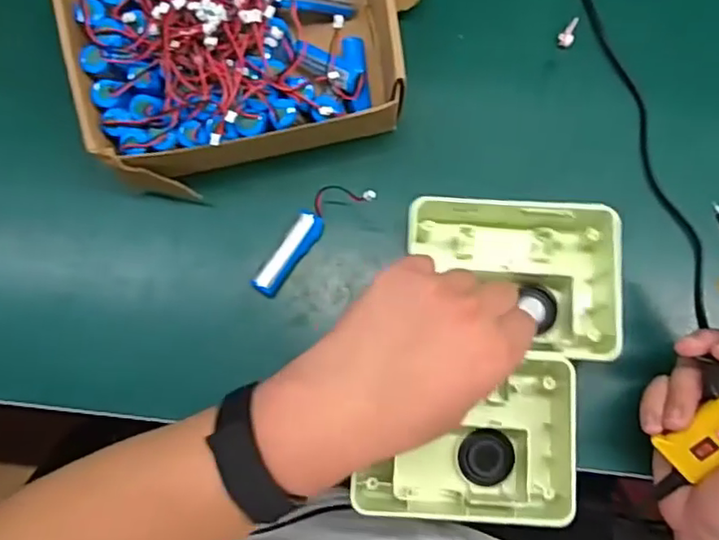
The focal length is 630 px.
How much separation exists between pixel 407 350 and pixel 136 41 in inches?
10.98

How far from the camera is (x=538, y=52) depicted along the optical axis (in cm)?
49.6

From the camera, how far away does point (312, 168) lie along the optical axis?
501mm

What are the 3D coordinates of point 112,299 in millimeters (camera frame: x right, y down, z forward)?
(-180, 22, 468)

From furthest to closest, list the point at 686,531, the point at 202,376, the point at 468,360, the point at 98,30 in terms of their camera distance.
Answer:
the point at 202,376
the point at 98,30
the point at 686,531
the point at 468,360

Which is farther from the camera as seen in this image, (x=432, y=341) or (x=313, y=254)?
(x=313, y=254)

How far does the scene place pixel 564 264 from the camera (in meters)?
0.46

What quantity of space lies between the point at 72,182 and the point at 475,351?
343 mm

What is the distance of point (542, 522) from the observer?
0.39 m

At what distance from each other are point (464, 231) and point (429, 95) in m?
0.12

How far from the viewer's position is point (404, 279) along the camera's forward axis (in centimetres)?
34.7

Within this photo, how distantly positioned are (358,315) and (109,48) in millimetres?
255

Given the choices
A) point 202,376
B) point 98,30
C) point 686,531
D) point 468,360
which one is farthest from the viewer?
point 202,376

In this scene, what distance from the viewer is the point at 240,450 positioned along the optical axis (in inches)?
12.33

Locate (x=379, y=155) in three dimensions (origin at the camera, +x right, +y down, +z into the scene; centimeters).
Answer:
(1.6, -9.2, 50.5)

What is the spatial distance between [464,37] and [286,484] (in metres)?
0.37

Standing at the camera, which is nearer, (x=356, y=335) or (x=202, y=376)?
(x=356, y=335)

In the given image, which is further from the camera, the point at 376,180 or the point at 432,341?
the point at 376,180

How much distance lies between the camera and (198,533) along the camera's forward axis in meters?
0.32

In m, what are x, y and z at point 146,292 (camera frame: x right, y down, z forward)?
(-0.156, 0.017, 0.471)

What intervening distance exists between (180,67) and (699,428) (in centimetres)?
40.4

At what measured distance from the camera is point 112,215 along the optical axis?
484 millimetres

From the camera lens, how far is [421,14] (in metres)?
0.51
